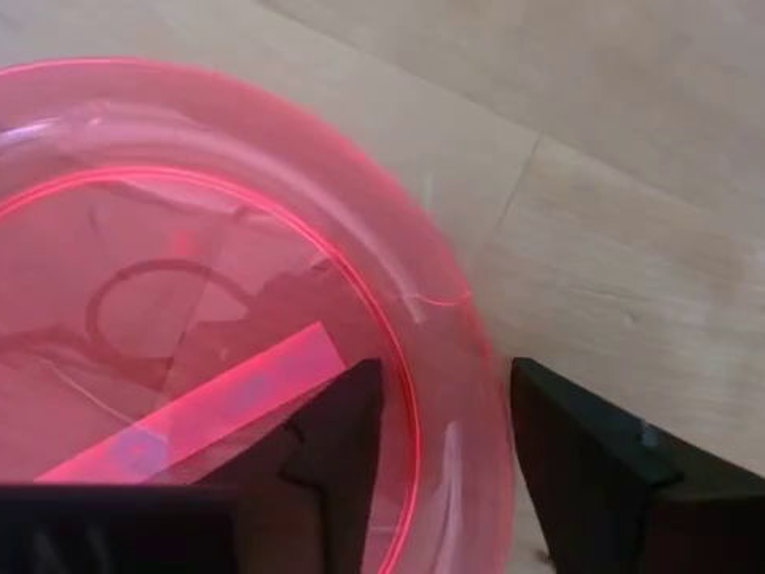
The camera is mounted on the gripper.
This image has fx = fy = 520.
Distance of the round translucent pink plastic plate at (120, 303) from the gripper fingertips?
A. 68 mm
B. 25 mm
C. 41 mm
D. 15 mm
A.
